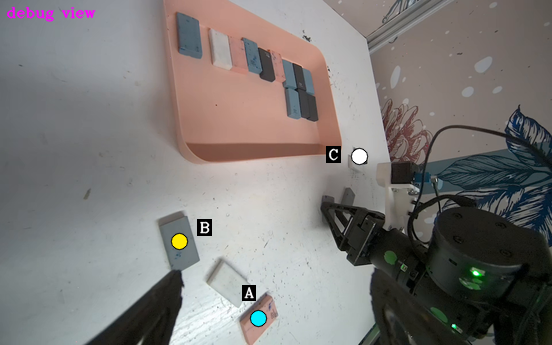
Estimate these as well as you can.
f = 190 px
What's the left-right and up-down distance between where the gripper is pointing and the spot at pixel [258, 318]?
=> Left: 2 cm; down: 16 cm.
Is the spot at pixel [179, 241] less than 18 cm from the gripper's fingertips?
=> Yep.
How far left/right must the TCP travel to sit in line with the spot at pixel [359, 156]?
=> Right: 20 cm.
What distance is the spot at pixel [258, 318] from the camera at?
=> Around 22 cm.
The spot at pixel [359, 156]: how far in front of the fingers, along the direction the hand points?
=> Around 35 cm.
